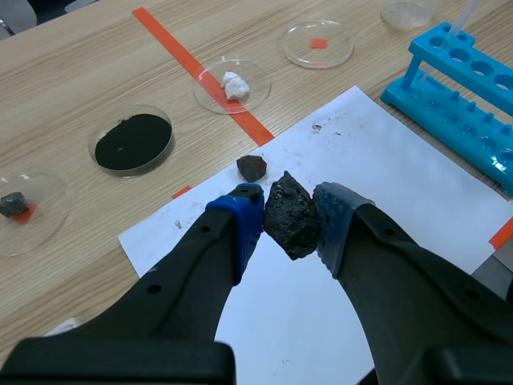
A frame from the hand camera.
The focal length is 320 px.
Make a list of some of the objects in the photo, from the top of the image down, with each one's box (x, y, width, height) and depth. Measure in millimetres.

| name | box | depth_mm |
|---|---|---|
| plastic pipette | [421, 0, 58, 84] | 277 |
| orange tape strip | [132, 7, 142, 140] | 342 |
| clear petri dish | [281, 20, 74, 49] | 403 |
| blue test tube rack | [381, 22, 132, 173] | 306 |
| clear petri dish | [193, 59, 78, 55] | 371 |
| white rock | [221, 71, 19, 17] | 364 |
| white rock | [224, 78, 26, 22] | 354 |
| white paper sheet | [119, 87, 394, 298] | 243 |
| clear petri dish | [88, 105, 86, 72] | 335 |
| black powder | [95, 114, 77, 56] | 335 |
| clear petri dish | [0, 171, 72, 86] | 309 |

